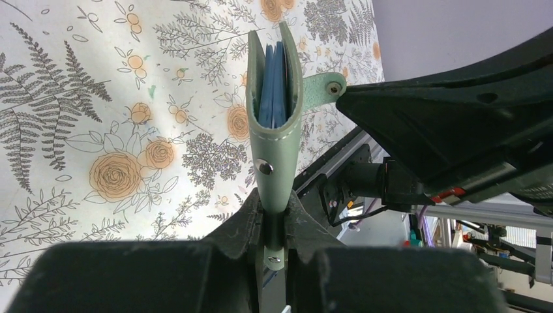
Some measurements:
<question>Estimate depth: the spot at pixel (x=533, y=56). In cm, please.</question>
<answer>14.2</answer>
<question>how far between the spot at pixel (x=177, y=44) and the spot at pixel (x=274, y=104)
In cm, please.</question>
<answer>22.4</answer>
<question>Say the depth of the spot at pixel (x=287, y=229). In cm, please.</question>
<answer>8.7</answer>
<question>how far away is the spot at pixel (x=274, y=104) from the camera in this shot
In cm, please.</question>
<answer>9.0</answer>
<question>Determine the distance from the spot at pixel (x=533, y=56) to the spot at pixel (x=226, y=223). In cm, please.</question>
<answer>17.2</answer>
